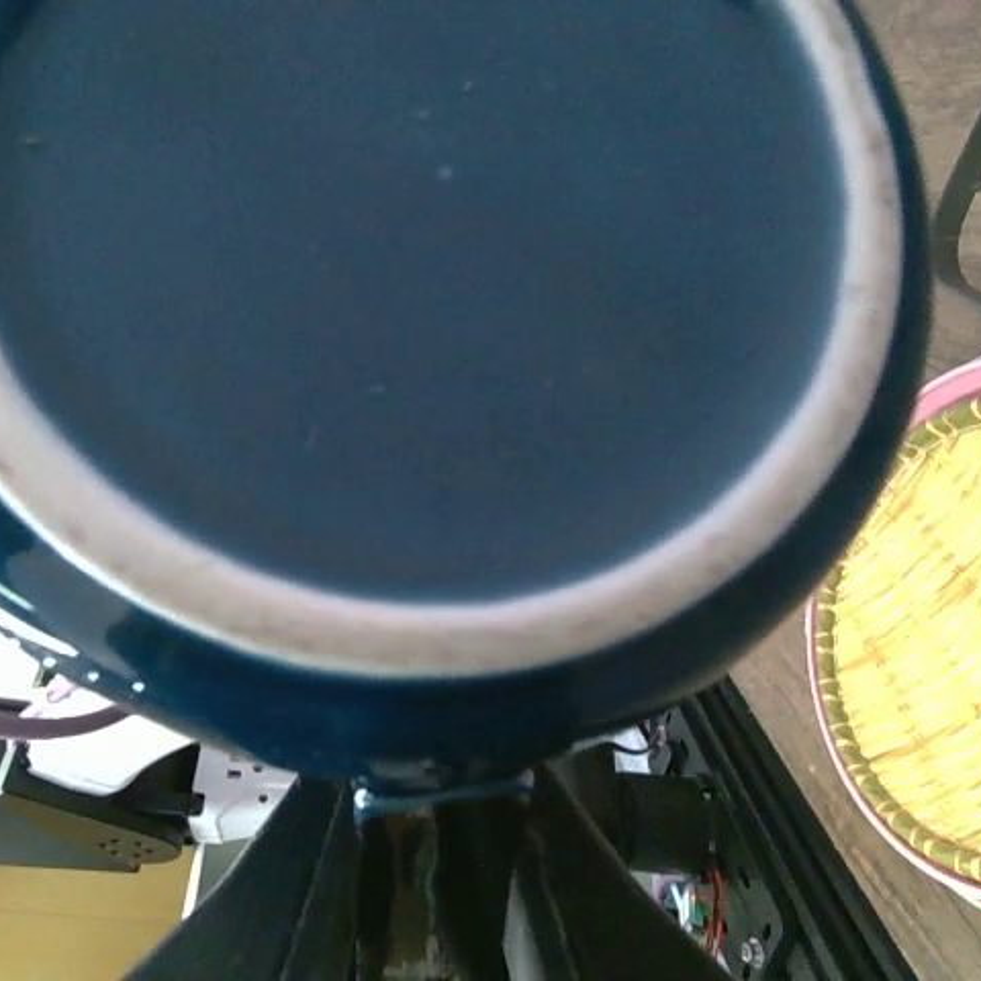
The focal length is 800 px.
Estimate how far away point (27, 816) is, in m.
0.432
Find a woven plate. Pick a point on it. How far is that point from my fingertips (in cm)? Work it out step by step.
Where the fingertips would meet: pixel (428, 778), depth ≈ 9.5 cm
Woven plate: pixel (943, 644), depth ≈ 32.5 cm
Ahead = object depth − fingertip depth = 32.5 − 9.5 = 23.0 cm
Right of the fingertips ≈ 21.6 cm
Down from the fingertips ≈ 2.9 cm
Straight-line distance = √(ahead² + right² + down²) = √(23.0² + 21.6² + 2.9²) = 31.7 cm
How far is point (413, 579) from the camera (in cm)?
5.0
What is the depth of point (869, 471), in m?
0.057
